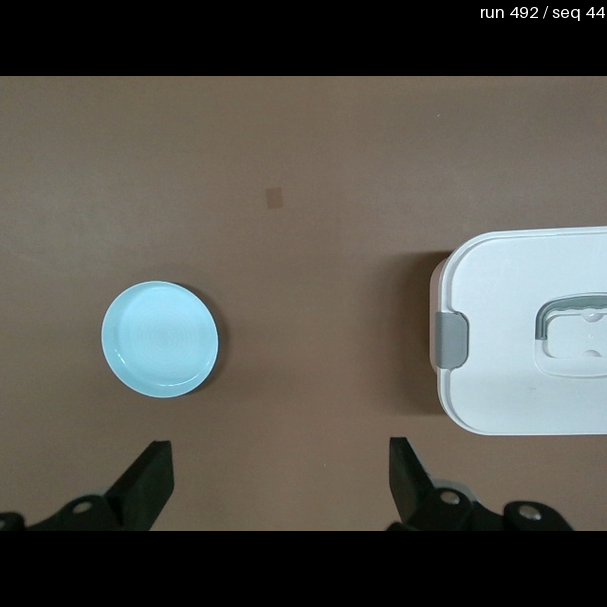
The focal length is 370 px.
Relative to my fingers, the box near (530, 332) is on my right.
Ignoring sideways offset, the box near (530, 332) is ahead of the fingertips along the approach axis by 10 in.
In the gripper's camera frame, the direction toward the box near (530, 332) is up.
